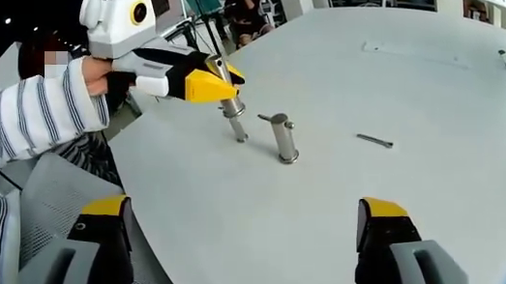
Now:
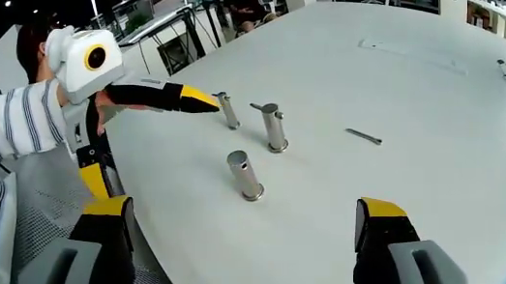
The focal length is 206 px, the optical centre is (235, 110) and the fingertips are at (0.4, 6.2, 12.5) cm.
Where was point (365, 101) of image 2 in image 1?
[372, 105]
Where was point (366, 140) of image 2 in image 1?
[376, 144]
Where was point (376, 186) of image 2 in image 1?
[388, 190]
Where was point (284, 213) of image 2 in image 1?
[296, 222]
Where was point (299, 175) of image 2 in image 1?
[310, 183]
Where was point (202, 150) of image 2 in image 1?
[211, 161]
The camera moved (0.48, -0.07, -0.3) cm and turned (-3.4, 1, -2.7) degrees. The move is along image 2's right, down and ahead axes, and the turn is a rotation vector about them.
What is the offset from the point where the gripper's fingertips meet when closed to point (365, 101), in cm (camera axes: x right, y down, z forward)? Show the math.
Match in image 1: (372, 105)
Lens distortion: too large to triangulate
Estimated depth: about 27.3 cm
Right of the camera: about 20.2 cm
Down from the camera: about -1.4 cm
Offset = (right, down, depth) - fingertips = (20.2, -1.4, 27.3) - (0.4, 6.2, 12.5) = (19.8, -7.6, 14.8) cm
Between the fingers? no
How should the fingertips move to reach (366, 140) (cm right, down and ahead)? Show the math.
Match in image 1: (376, 144)
Lens distortion: too large to triangulate
Estimated depth: about 22.0 cm
Right of the camera: about 16.6 cm
Down from the camera: about 3.8 cm
Offset = (right, down, depth) - fingertips = (16.6, 3.8, 22.0) - (0.4, 6.2, 12.5) = (16.2, -2.4, 9.5) cm
Between the fingers? no
